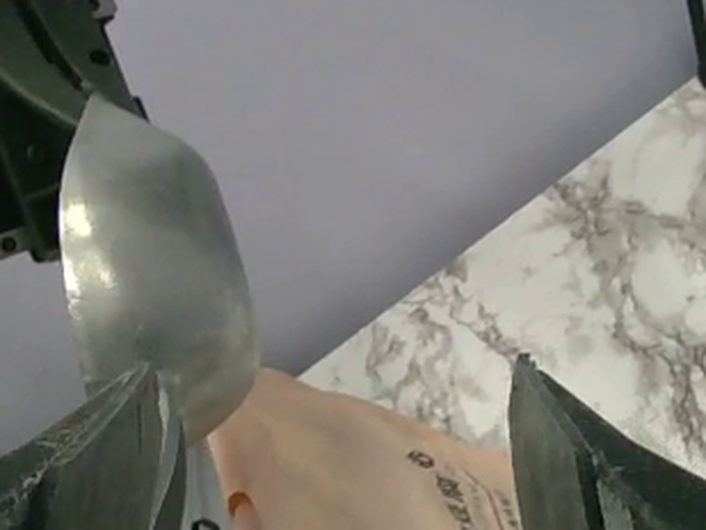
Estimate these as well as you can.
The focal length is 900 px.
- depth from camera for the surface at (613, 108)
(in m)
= 0.837
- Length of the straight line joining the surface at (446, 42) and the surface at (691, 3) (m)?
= 0.202
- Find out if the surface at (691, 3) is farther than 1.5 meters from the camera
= No
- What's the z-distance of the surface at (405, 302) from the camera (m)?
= 0.841
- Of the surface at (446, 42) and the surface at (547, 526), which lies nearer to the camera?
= surface at (547, 526)
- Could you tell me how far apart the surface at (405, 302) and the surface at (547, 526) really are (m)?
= 0.725
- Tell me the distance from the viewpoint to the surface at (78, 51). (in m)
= 0.326
